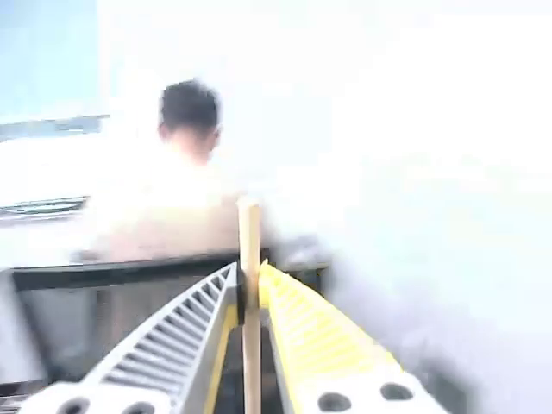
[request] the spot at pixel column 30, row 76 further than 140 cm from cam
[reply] Yep
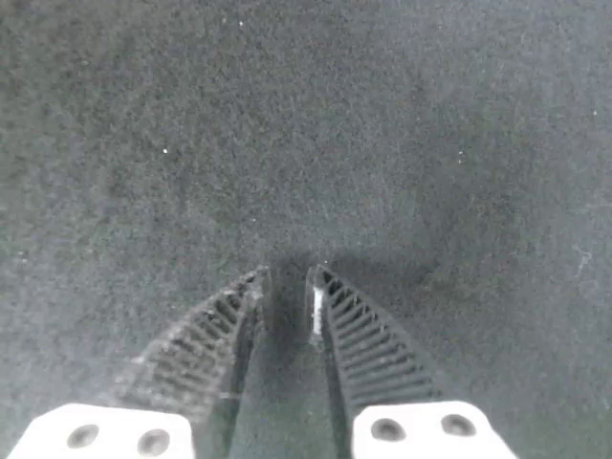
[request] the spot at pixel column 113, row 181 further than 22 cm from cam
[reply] Nope
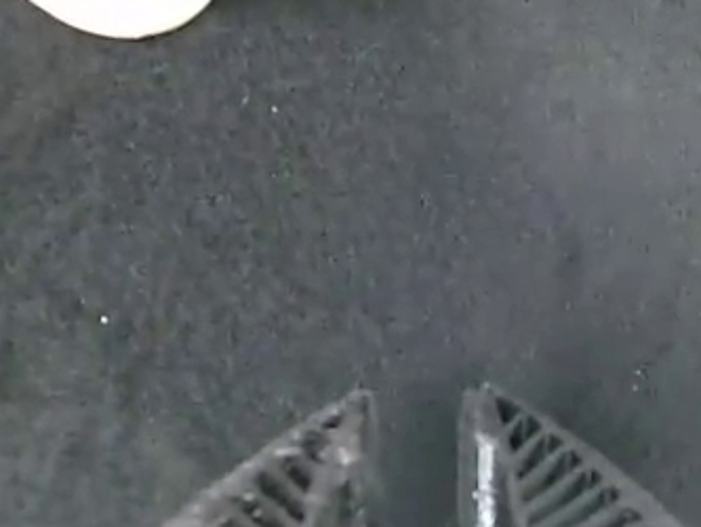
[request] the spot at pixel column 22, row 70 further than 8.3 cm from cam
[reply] Yep
